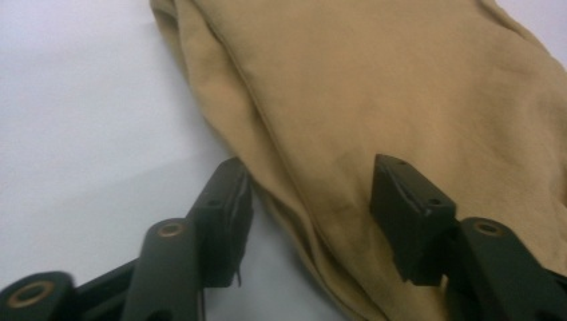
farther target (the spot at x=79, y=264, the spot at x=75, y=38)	The spot at x=75, y=38.
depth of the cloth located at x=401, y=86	117 mm.
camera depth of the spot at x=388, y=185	81 mm.
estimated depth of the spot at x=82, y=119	105 mm.
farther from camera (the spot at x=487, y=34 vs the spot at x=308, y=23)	The spot at x=487, y=34.
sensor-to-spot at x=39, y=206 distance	92 mm.
